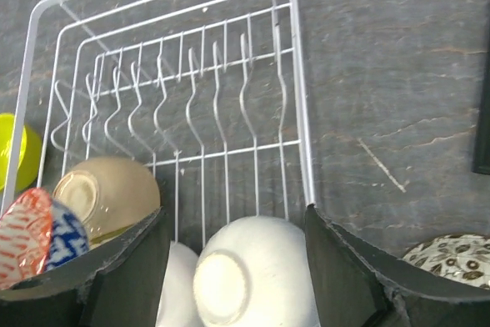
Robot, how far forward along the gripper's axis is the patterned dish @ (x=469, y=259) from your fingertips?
4.7 cm
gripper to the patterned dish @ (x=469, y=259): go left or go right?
right
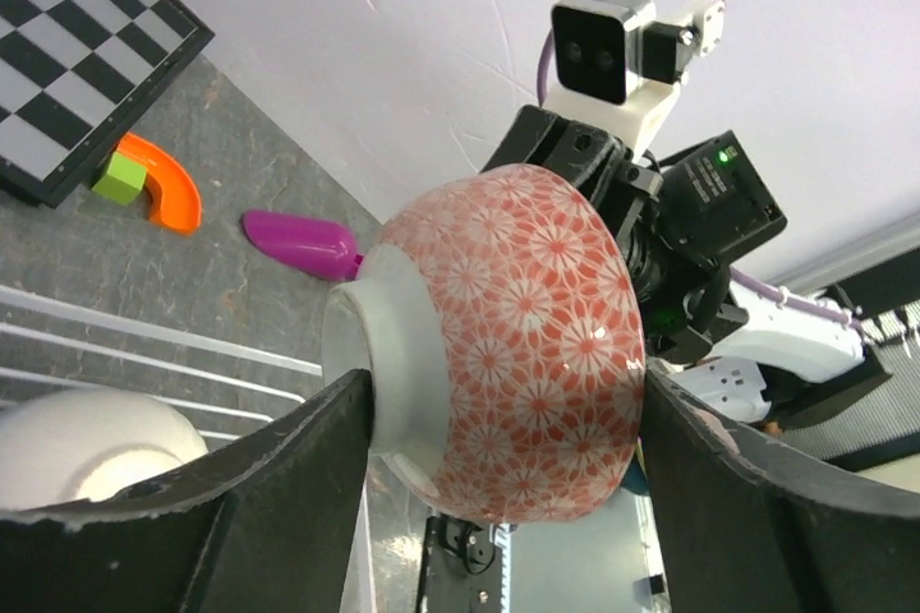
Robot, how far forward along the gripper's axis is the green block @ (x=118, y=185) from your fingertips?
25.1 cm
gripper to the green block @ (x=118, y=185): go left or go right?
left
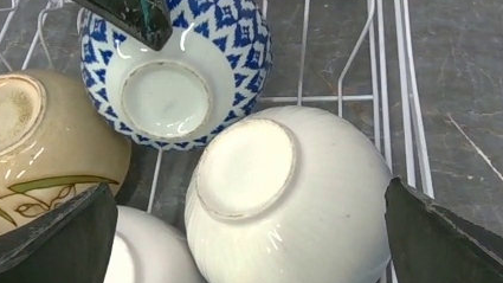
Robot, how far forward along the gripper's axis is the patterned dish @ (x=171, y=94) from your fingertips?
10.6 cm
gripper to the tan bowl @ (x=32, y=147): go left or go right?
left
